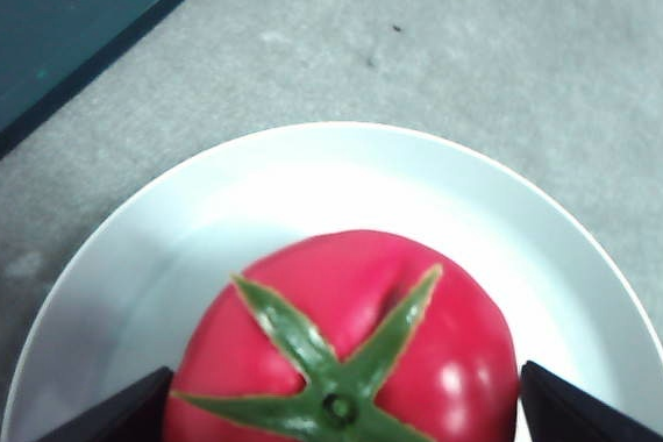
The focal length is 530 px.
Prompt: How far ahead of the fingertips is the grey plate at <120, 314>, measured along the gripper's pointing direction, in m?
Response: 0.036 m

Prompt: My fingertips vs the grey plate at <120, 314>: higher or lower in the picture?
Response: lower

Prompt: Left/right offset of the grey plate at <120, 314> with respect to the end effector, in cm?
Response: left by 6.9 cm

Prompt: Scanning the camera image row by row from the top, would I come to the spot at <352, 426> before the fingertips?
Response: no

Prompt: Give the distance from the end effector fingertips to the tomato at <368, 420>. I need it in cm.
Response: 3.1 cm

